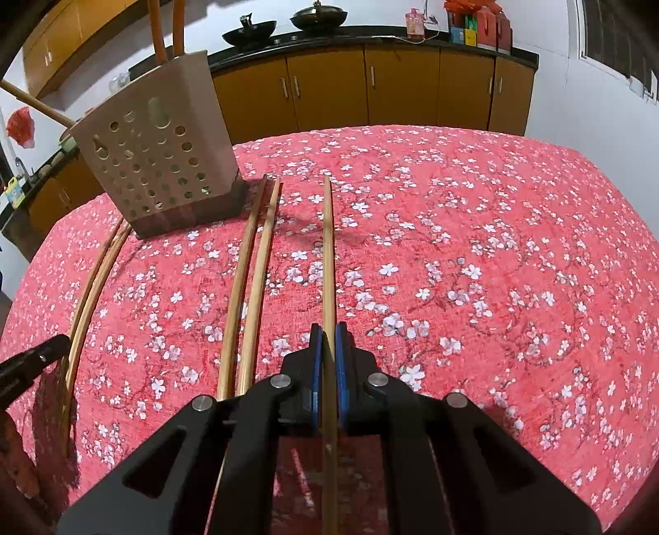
Camera distance of the spot at pixel 531,326, in m? Reply in plain English. Somewhere near 0.115 m.
How far off is the single chopstick at 328,255 from whoever took this picture, in m? Reply in plain English. Maybe 0.165 m.
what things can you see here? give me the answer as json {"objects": ["robot gripper", "wooden chopsticks", "holder with round holes", "floral tablecloth", "cabinets", "dark countertop", "pans", "bottles and containers"]}
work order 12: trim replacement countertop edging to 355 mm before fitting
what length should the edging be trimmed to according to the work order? 355 mm
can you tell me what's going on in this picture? a black gripper is holding a wooden stick over a table with a pink floral cloth, with more sticks and a perforated holder nearby in a kitchen.
Figure out whether the spot at pixel 462,376 or the spot at pixel 262,269 is nearer the camera. Reply in plain English. The spot at pixel 462,376, by the look of it.
How much larger is the depth of the spot at pixel 125,188 than that of the spot at pixel 537,283, in m? Reply in plain English. 0.035 m, approximately.
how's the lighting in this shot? it's bright and fairly even, with the scene clearly visible.
